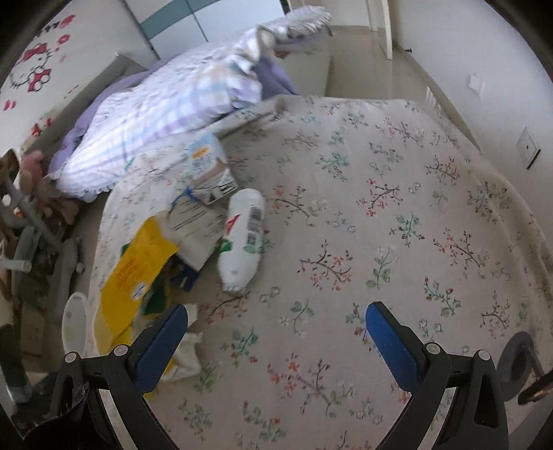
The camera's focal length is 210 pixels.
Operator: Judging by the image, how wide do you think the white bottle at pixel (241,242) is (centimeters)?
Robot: About 4.2 centimeters, judging by the image.
